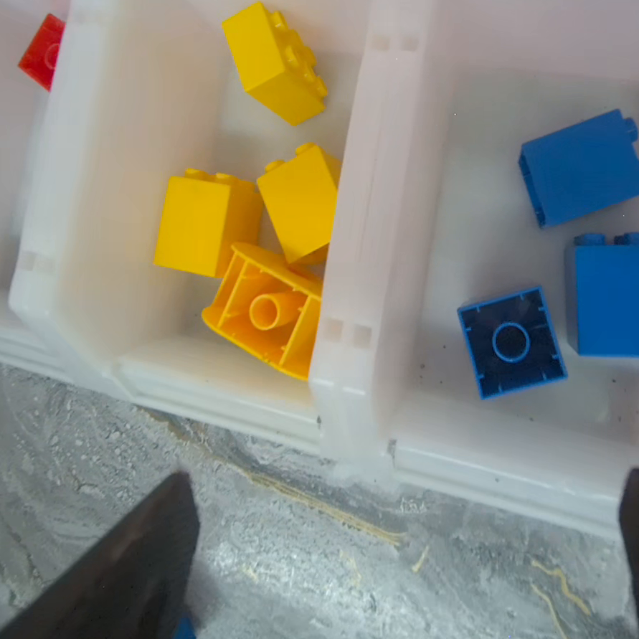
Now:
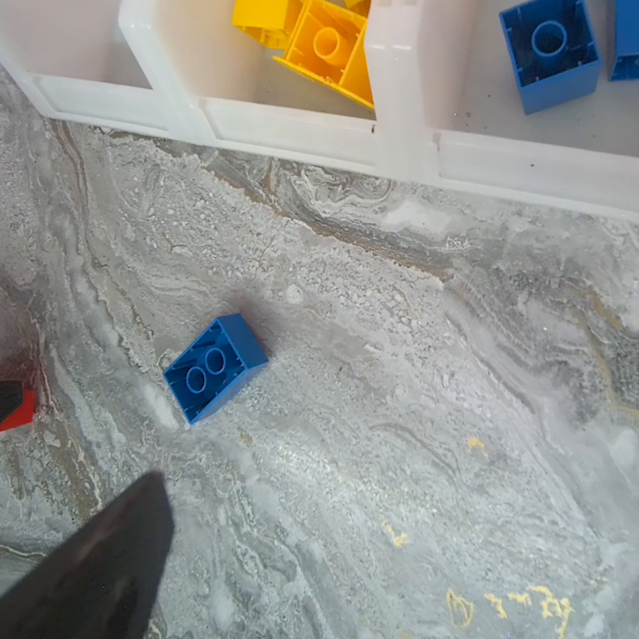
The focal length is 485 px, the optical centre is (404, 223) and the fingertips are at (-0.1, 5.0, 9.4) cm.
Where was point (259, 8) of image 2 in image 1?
[186, 251]
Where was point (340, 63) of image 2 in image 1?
[280, 337]
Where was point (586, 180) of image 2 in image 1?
[554, 501]
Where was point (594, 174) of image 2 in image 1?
[564, 496]
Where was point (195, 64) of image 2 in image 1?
[106, 328]
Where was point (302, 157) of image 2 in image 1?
[234, 426]
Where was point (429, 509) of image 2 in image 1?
out of view
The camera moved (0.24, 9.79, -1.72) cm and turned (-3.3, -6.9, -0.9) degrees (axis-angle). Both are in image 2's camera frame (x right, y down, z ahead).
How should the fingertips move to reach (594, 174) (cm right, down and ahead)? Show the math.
In image 1: (564, 496)
Lens distortion: small
With the camera's turn undone = (564, 496) rotated by (3.3, 6.9, 0.9) degrees = (621, 475)
Parallax in y = 475 - 174 = 301 px
Pixels from centre = 475 - 223 = 252 px
Depth = (focal length * move down - pixels from centre * move ahead) / parallax = (485 * 9.79 - 252 * (-1.72)) / 301 = (4748.15 - (-433.44)) / 301 = 5181.59 / 301 = 17.2 cm
Right of the camera ≈ 6.8 cm
Down from the camera ≈ -1.6 cm
From the fingertips = (right, down, depth) - fingertips = (6.8, -1.6, 17.2) - (-0.1, 5.0, 9.4) = (6.9, -6.6, 7.8) cm
Would closing now pinch that exact spot? no
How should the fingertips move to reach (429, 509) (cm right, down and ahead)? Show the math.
In image 1: out of view, so can't triangulate
Estimated depth ≈ 23.9 cm
Right of the camera ≈ 1.2 cm
Down from the camera ≈ 13.2 cm
From the fingertips = (right, down, depth) - fingertips = (1.2, 13.2, 23.9) - (-0.1, 5.0, 9.4) = (1.3, 8.2, 14.5) cm
Would closing now pinch that exact spot? no
